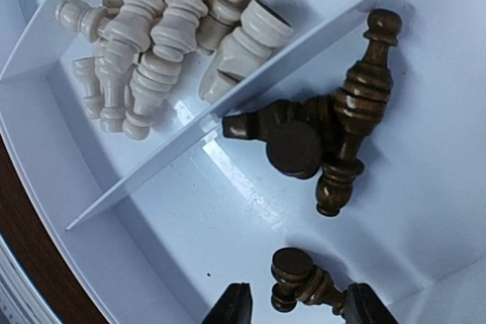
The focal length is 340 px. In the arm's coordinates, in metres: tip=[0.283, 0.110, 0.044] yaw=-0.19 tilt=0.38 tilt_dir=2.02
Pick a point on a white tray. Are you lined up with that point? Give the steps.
White tray: pixel (446, 184)
Spot straight below the gripper: (313, 264)
Offset right in the picture ≈ 0.047 m
Offset up in the picture ≈ 0.029 m
Picture right, in the arm's axes = (cos(yaw), sin(yaw)) = (cos(-0.19), sin(-0.19)) = (0.982, -0.189)
Picture up, in the arm's axes = (-sin(yaw), cos(yaw)) = (0.189, 0.982)
Move = offset right * picture right + offset up * picture up = 0.047 * (0.982, -0.189) + 0.029 * (0.189, 0.982) = (0.052, 0.020) m
Goal = tip + move = (0.283, 0.110) + (0.052, 0.020) = (0.335, 0.130) m
Length of the move = sqrt(0.052^2 + 0.020^2) = 0.056 m
Lined up (within 0.02 m)? 0.056 >= 0.02, so no
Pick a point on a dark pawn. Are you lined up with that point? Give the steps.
Dark pawn: pixel (303, 277)
Spot straight below the gripper: (313, 264)
Offset right in the picture ≈ -0.002 m
Offset up in the picture ≈ -0.004 m
Picture right, in the arm's axes = (cos(yaw), sin(yaw)) = (cos(-0.19), sin(-0.19)) = (0.982, -0.189)
Picture up, in the arm's axes = (-sin(yaw), cos(yaw)) = (0.189, 0.982)
Move = offset right * picture right + offset up * picture up = -0.002 * (0.982, -0.189) + (-0.004) * (0.189, 0.982) = (-0.003, -0.004) m
Goal = tip + move = (0.283, 0.110) + (-0.003, -0.004) = (0.280, 0.106) m
Length of the move = sqrt((-0.003)^2 + (-0.004)^2) = 0.005 m
Lined up (within 0.02 m)? 0.005 < 0.02, so yes
